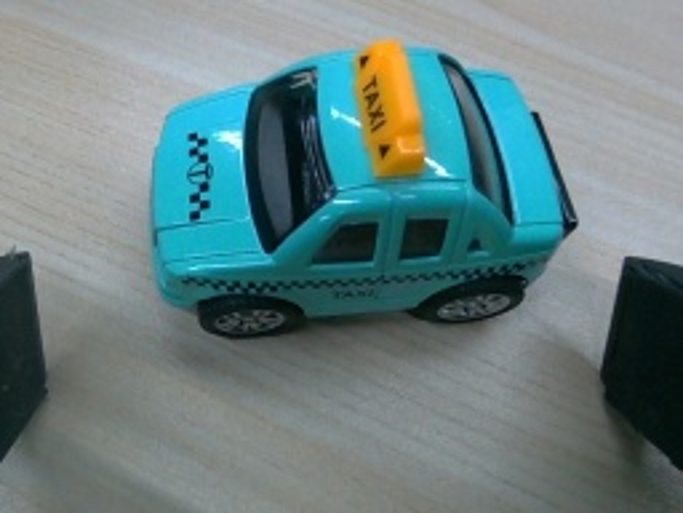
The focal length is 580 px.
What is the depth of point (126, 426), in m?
0.09
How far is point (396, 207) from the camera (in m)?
0.08
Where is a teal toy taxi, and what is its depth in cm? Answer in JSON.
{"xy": [358, 201], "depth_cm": 7.7}
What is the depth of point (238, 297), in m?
0.09
